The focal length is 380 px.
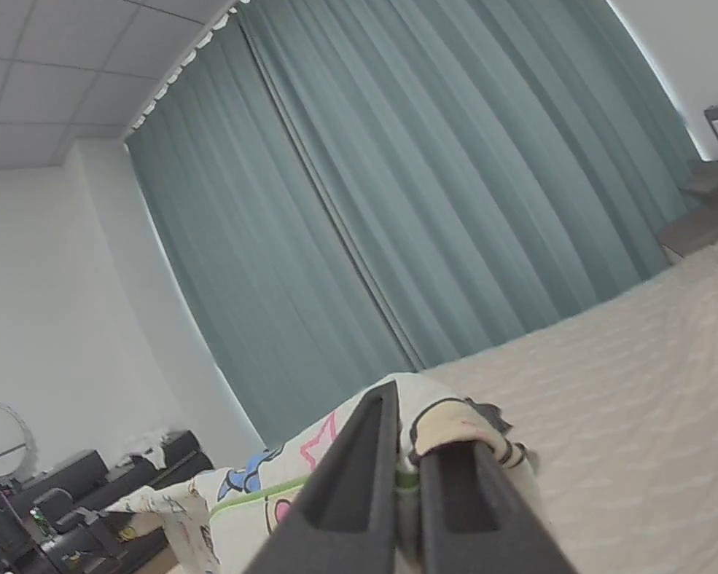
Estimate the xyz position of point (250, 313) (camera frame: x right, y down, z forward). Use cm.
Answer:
(-74.2, 19.6, 260.8)

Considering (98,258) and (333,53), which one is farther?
(98,258)

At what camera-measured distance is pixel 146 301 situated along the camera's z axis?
266.6 cm

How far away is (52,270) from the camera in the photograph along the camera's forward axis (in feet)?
8.031

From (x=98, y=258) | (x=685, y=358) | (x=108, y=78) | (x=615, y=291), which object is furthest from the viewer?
(x=98, y=258)

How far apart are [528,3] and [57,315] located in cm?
350.4

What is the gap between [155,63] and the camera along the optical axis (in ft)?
7.184

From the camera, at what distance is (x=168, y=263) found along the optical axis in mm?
2909

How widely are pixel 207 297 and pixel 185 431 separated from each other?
0.978 m

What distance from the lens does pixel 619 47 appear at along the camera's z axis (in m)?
1.170

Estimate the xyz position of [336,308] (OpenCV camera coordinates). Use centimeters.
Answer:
(-13.2, 12.7, 224.4)

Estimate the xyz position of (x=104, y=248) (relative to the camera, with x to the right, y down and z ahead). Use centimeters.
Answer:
(-190.2, -19.6, 255.8)

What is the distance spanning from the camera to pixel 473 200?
5.551 feet

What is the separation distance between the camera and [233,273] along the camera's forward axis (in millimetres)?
2575

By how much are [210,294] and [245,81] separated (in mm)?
1527

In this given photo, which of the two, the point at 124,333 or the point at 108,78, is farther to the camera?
the point at 124,333

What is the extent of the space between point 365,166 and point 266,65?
925 millimetres

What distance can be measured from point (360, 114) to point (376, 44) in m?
0.383

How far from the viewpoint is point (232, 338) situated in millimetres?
2775

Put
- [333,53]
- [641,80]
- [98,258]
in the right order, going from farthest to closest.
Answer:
1. [98,258]
2. [333,53]
3. [641,80]

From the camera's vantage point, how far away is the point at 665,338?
83.6 centimetres

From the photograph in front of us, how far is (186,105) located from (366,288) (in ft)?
6.076

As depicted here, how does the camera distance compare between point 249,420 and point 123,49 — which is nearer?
point 123,49
